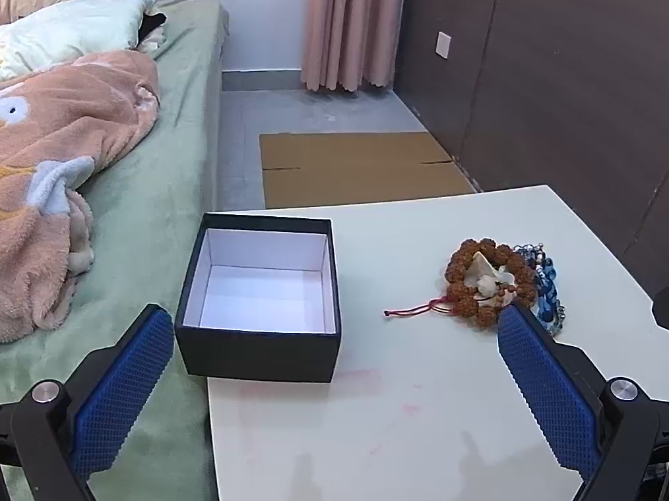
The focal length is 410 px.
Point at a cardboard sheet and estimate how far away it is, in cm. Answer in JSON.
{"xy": [309, 170], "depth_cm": 133.6}
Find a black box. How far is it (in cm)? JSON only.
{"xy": [258, 312], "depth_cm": 31.7}
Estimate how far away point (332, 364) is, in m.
0.258
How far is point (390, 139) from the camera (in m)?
1.569
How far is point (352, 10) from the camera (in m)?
1.610
